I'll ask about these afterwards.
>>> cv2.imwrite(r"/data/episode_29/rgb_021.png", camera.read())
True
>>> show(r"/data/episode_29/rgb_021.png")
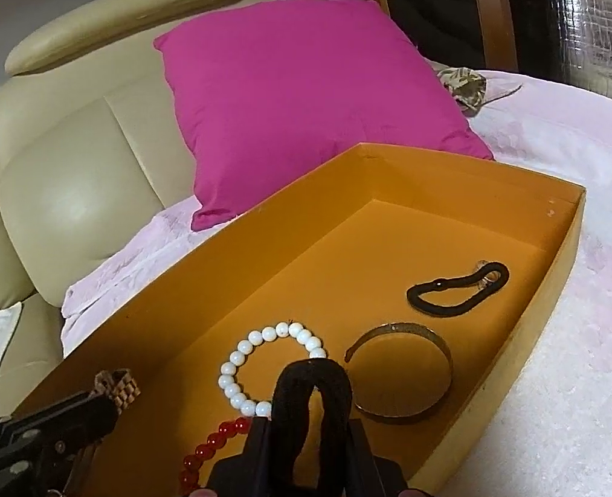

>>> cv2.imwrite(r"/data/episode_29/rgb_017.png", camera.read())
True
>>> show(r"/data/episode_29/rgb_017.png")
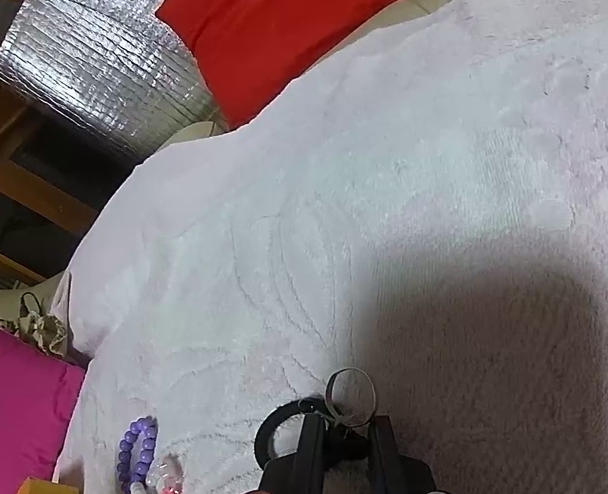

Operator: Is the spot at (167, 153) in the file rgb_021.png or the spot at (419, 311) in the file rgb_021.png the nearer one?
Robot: The nearer one is the spot at (419, 311) in the file rgb_021.png.
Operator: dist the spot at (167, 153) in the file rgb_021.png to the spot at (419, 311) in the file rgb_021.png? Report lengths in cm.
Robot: approx 41.8 centimetres
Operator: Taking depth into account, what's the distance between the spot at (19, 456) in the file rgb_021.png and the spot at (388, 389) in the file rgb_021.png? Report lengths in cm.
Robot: 17.1 centimetres or so.
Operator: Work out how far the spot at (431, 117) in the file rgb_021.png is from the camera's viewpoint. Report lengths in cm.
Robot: It's about 43.1 centimetres away.
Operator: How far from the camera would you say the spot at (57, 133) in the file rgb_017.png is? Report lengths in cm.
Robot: 89.2 centimetres, roughly.
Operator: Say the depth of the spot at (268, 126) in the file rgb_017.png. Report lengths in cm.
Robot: Estimated at 41.0 centimetres.
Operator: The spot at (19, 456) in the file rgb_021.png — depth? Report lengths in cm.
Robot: The camera is 8.1 centimetres from the spot at (19, 456) in the file rgb_021.png.
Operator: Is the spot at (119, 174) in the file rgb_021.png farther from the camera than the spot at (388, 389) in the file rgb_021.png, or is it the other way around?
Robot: Looks like the spot at (119, 174) in the file rgb_021.png.
